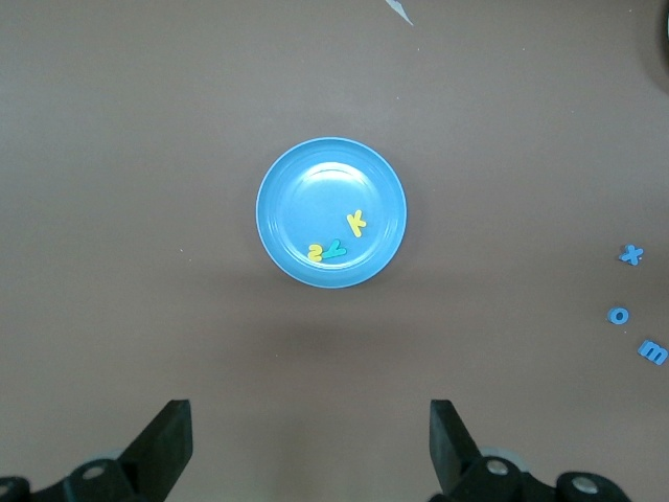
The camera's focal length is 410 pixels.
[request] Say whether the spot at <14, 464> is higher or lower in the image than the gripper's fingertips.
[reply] Lower
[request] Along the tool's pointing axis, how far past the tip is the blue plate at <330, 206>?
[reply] Approx. 39 cm
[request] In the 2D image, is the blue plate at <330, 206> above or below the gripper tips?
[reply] Above
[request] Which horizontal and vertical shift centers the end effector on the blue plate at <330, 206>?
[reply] 0 cm right / 9 cm up
